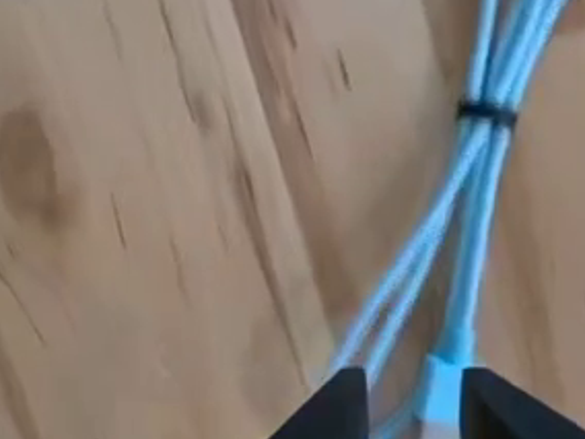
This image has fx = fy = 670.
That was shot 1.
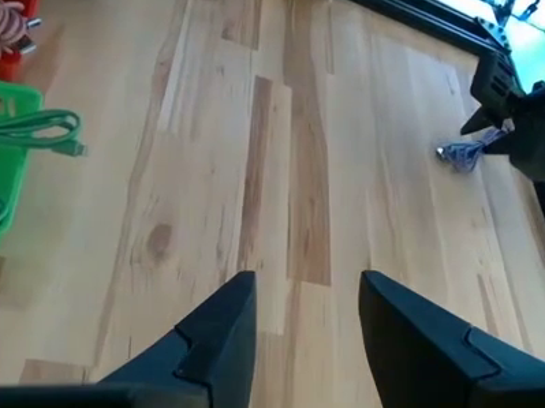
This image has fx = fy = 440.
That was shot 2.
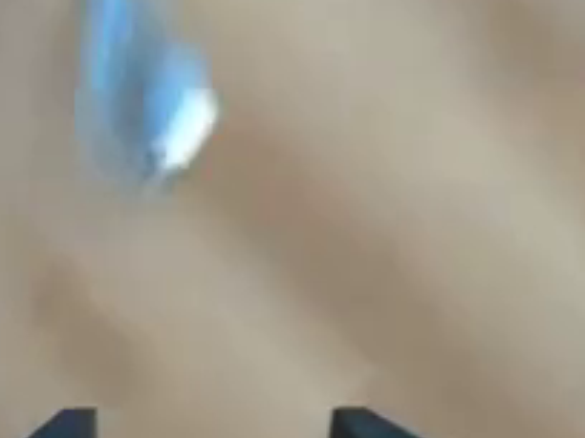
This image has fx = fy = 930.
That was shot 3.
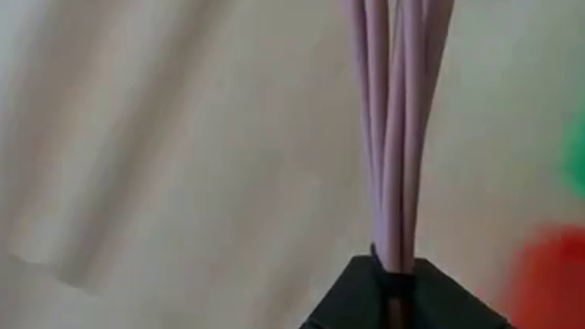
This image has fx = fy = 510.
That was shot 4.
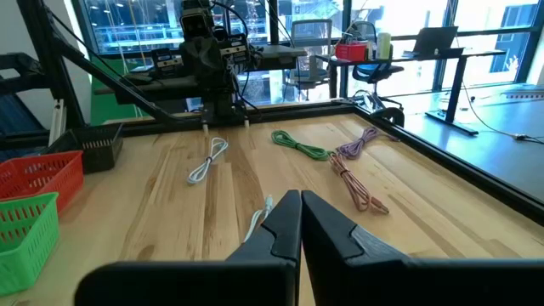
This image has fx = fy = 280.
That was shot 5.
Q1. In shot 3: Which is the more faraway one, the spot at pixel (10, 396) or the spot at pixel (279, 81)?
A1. The spot at pixel (279, 81) is the farther one.

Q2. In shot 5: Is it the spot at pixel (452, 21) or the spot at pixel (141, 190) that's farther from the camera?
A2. It would be the spot at pixel (452, 21).

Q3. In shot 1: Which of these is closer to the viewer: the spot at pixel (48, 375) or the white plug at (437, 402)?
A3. The white plug at (437, 402), I think.

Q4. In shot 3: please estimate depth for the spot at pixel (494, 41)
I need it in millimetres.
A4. The spot at pixel (494, 41) sits about 382 mm away.

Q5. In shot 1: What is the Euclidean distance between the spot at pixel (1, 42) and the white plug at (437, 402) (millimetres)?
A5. approx 146 mm

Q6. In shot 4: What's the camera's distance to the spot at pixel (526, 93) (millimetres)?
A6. I'd estimate 233 mm.

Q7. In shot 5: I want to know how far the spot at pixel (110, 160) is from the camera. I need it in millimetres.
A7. Maybe 518 mm.

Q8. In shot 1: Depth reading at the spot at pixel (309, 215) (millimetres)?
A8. Close to 172 mm.

